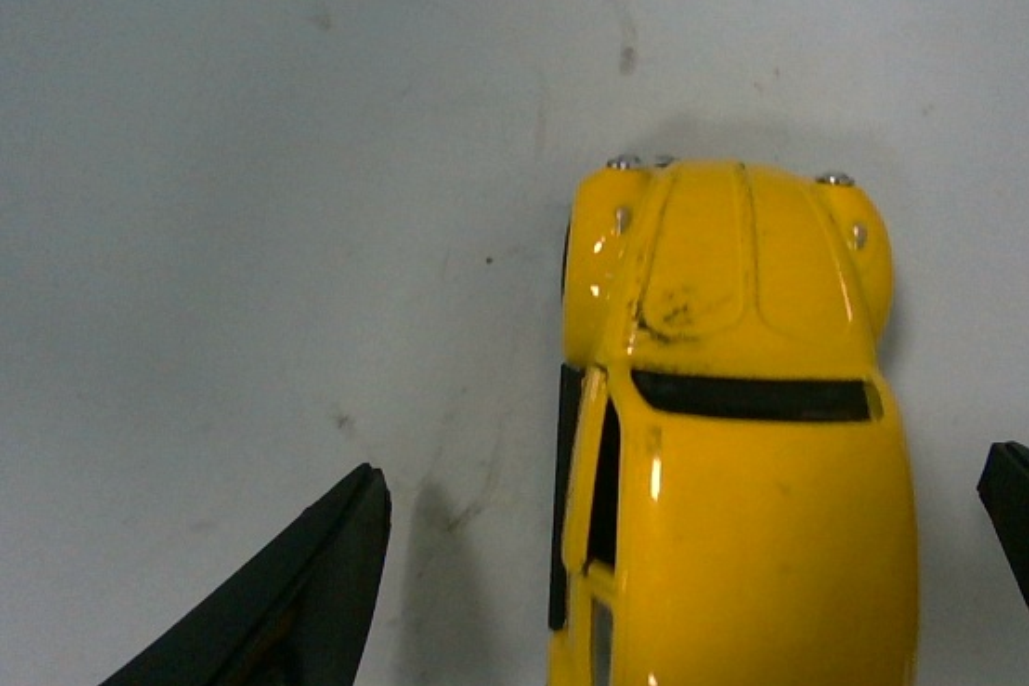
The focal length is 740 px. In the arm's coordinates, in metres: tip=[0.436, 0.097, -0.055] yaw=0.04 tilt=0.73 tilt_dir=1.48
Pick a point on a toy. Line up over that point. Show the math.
Toy: pixel (732, 584)
Going straight down, the gripper lands at: (653, 470)
Gap right in the picture ≈ 0.005 m
Gap up in the picture ≈ -0.011 m
Picture right, in the arm's axes = (cos(yaw), sin(yaw)) = (cos(0.04), sin(0.04)) = (0.999, 0.040)
Picture up, in the arm's axes = (-sin(yaw), cos(yaw)) = (-0.040, 0.999)
Move = gap right × picture right + gap up × picture up = 0.005 × (0.999, 0.040) + (-0.011) × (-0.040, 0.999) = (0.005, -0.011) m
Target = tip + move = (0.436, 0.097) + (0.005, -0.011) = (0.441, 0.086) m
Length of the move = √(0.005² + (-0.011)²) = 0.012 m
Lined up already (within 0.02 m)? 0.012 < 0.02, so yes
